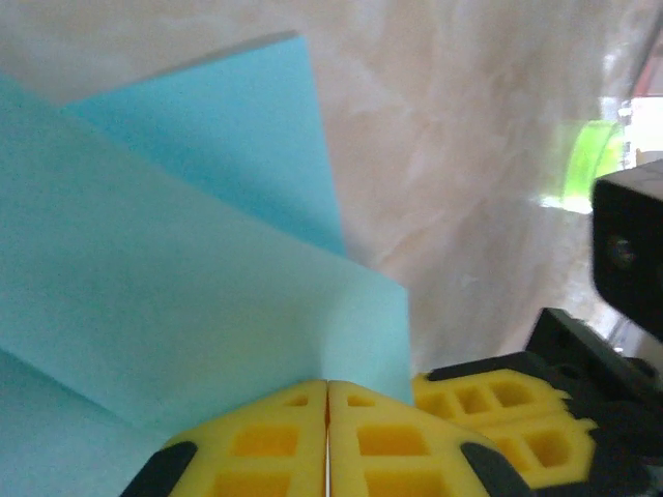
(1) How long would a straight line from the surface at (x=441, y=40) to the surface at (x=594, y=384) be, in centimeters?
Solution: Straight line: 11.3 centimeters.
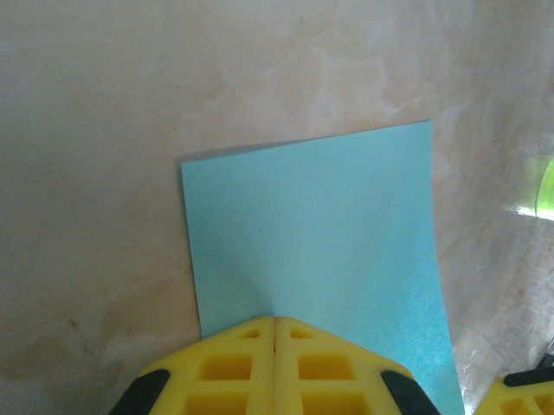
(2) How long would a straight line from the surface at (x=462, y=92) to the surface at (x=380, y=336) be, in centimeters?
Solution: Straight line: 10.3 centimeters.
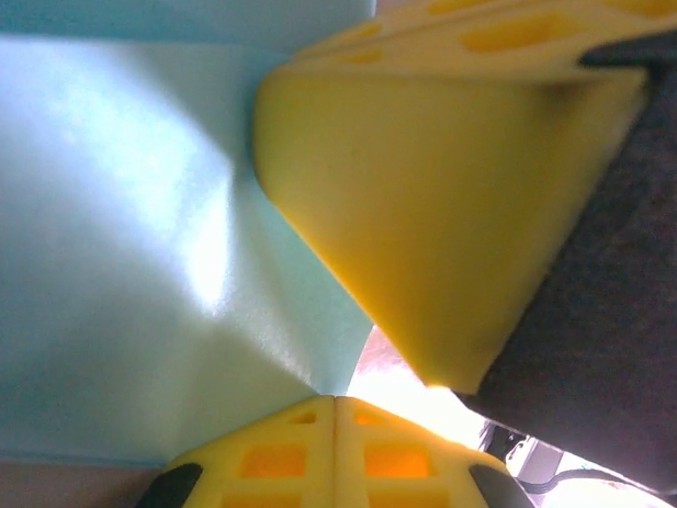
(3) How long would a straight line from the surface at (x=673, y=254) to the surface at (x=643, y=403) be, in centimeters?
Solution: Straight line: 1.9 centimeters.
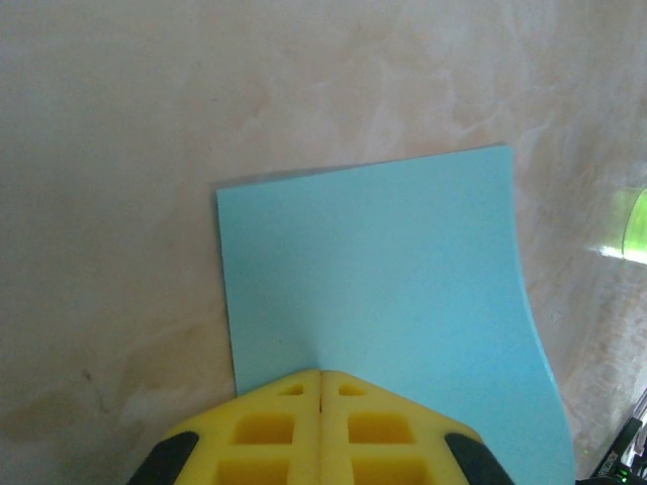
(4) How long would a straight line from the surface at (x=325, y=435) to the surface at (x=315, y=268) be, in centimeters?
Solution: Straight line: 3.4 centimeters.
